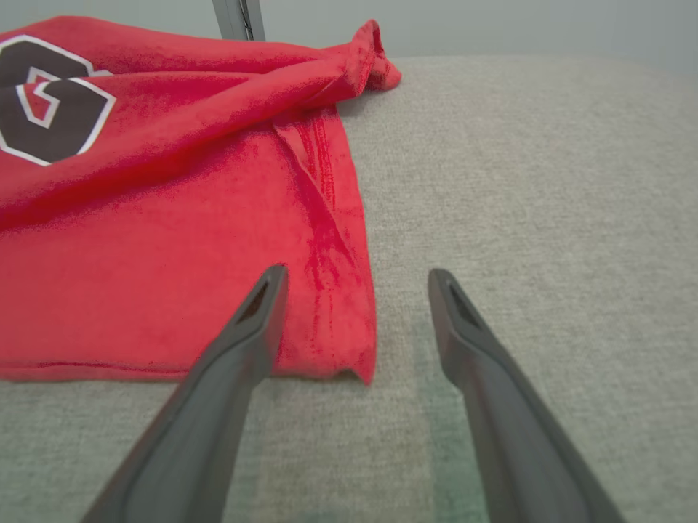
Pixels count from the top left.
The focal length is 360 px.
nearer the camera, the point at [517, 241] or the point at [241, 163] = point at [517, 241]
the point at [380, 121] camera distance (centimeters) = 19.7
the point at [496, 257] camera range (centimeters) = 13.3
